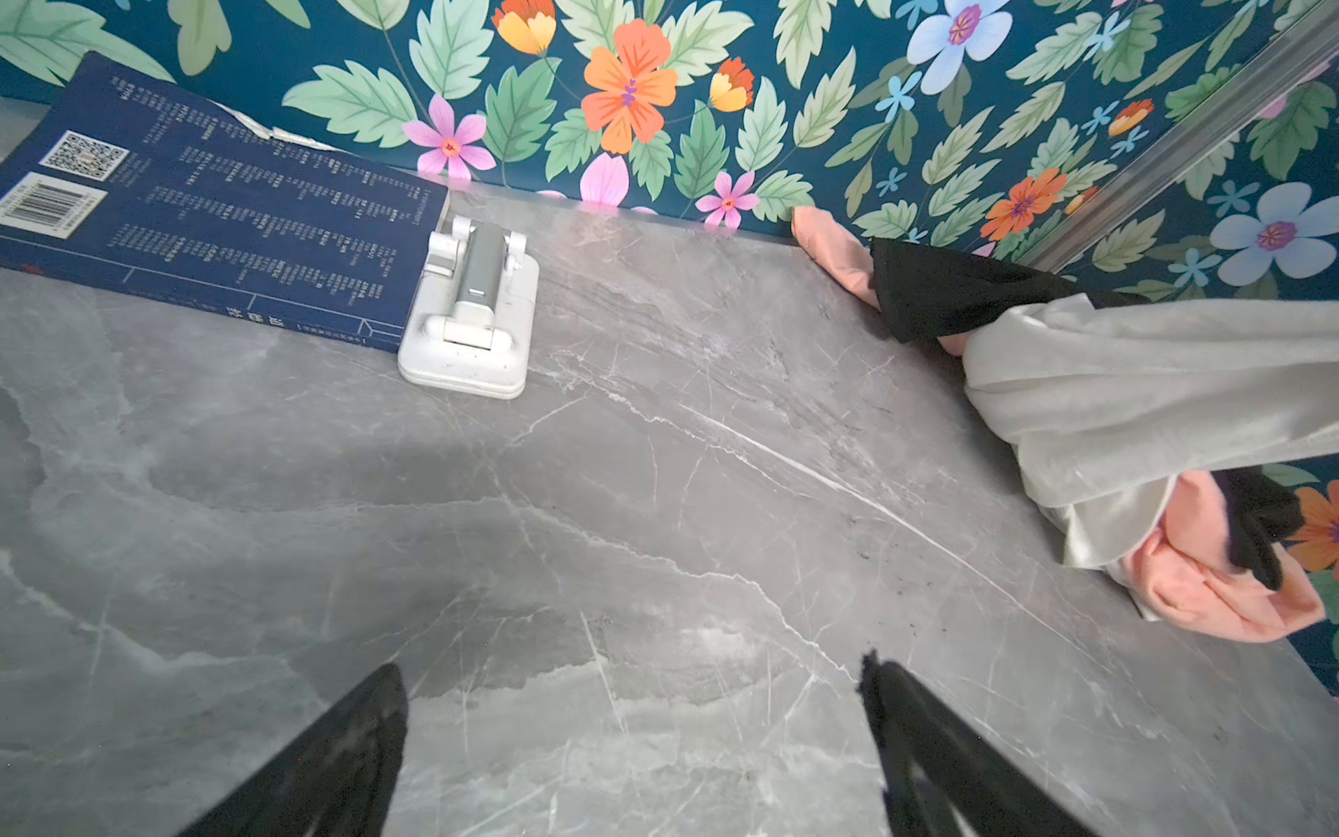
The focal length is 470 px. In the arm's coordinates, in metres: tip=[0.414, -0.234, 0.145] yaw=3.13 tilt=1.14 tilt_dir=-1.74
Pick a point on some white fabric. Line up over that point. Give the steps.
White fabric: pixel (1123, 396)
Spot straight below the gripper: (533, 751)
Error right in the picture ≈ 0.354 m
Error up in the picture ≈ 0.187 m
Picture right, in the arm's axes = (cos(yaw), sin(yaw)) = (cos(3.13), sin(3.13)) = (-1.000, 0.012)
Picture up, in the arm's axes = (-sin(yaw), cos(yaw)) = (-0.012, -1.000)
Move = error right × picture right + error up × picture up = 0.354 × (-1.000, 0.012) + 0.187 × (-0.012, -1.000) = (-0.356, -0.183) m
New position = tip + move = (0.414, -0.234) + (-0.356, -0.183) = (0.058, -0.417) m
Length of the move = √((-0.356)² + (-0.183)²) = 0.400 m
Lined up before the move (within 0.02 m)? 0.400 ≥ 0.02, so no
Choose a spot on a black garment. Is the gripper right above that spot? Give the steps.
Black garment: pixel (946, 291)
Spot straight below the gripper: (533, 751)
Error right in the picture ≈ 0.305 m
Error up in the picture ≈ 0.316 m
Picture right, in the arm's axes = (cos(yaw), sin(yaw)) = (cos(3.13), sin(3.13)) = (-1.000, 0.012)
Picture up, in the arm's axes = (-sin(yaw), cos(yaw)) = (-0.012, -1.000)
Move = error right × picture right + error up × picture up = 0.305 × (-1.000, 0.012) + 0.316 × (-0.012, -1.000) = (-0.309, -0.312) m
New position = tip + move = (0.414, -0.234) + (-0.309, -0.312) = (0.105, -0.546) m
Length of the move = √((-0.309)² + (-0.312)²) = 0.439 m
Lined up (within 0.02 m)? 0.439 ≥ 0.02, so no
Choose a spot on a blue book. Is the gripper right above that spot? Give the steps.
Blue book: pixel (160, 204)
Spot straight below the gripper: (533, 751)
Error right in the picture ≈ -0.225 m
Error up in the picture ≈ 0.216 m
Picture right, in the arm's axes = (cos(yaw), sin(yaw)) = (cos(3.13), sin(3.13)) = (-1.000, 0.012)
Picture up, in the arm's axes = (-sin(yaw), cos(yaw)) = (-0.012, -1.000)
Move = error right × picture right + error up × picture up = -0.225 × (-1.000, 0.012) + 0.216 × (-0.012, -1.000) = (0.222, -0.219) m
New position = tip + move = (0.414, -0.234) + (0.222, -0.219) = (0.636, -0.453) m
Length of the move = √(0.222² + (-0.219)²) = 0.312 m
Lined up (within 0.02 m)? 0.312 ≥ 0.02, so no
